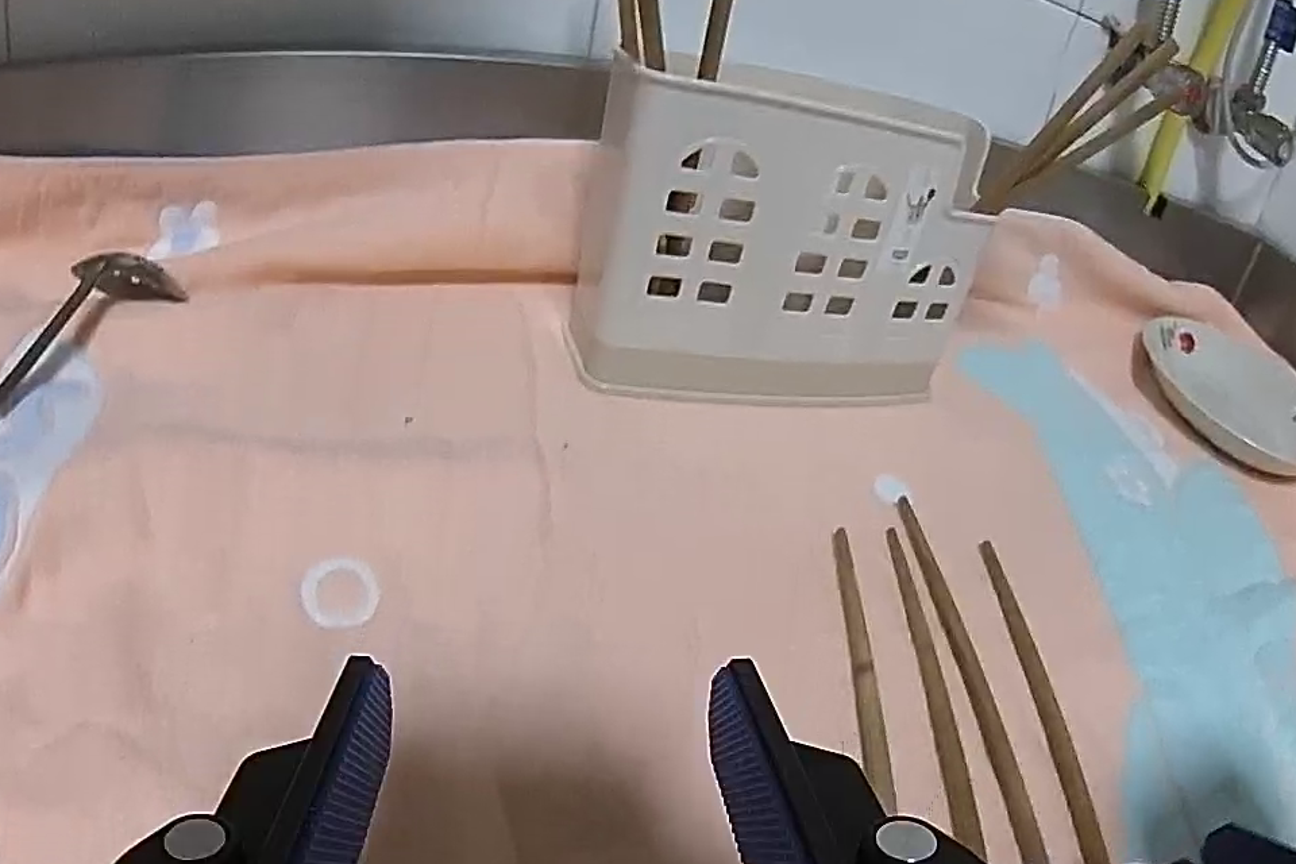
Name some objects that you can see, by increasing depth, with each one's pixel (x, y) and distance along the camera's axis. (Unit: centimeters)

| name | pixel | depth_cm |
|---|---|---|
| wooden chopstick | [964, 818] | 21.3 |
| wooden chopstick | [874, 740] | 23.5 |
| white plastic utensil holder | [749, 232] | 32.4 |

